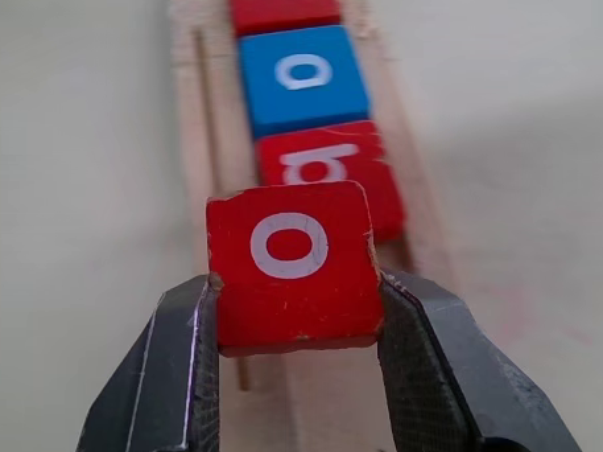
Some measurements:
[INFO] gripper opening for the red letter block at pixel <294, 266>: 3.0 centimeters
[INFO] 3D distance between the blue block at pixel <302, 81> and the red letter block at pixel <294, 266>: 6.8 centimeters
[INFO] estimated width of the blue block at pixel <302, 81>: 3.1 centimeters
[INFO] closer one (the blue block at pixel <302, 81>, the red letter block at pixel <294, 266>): the red letter block
